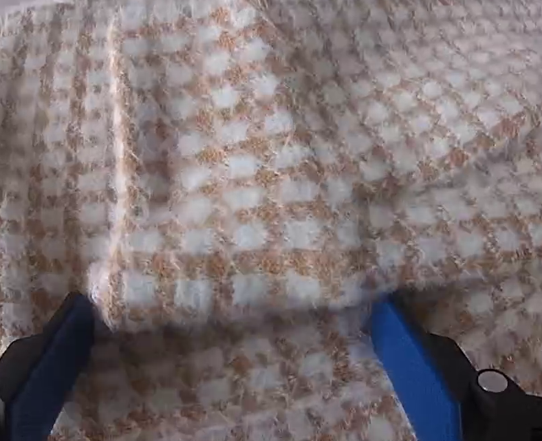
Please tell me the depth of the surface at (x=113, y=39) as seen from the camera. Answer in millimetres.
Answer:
It's roughly 137 mm from the lens.
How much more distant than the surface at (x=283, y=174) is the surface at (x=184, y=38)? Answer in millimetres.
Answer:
The surface at (x=184, y=38) sits 23 mm further back.
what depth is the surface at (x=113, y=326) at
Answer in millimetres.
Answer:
Somewhere near 101 mm.
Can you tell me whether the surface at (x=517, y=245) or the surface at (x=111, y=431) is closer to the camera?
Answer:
The surface at (x=111, y=431), it seems.
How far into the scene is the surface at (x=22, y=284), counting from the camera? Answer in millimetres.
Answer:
103 mm, roughly.
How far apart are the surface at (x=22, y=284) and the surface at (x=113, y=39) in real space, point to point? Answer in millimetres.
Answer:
~92 mm
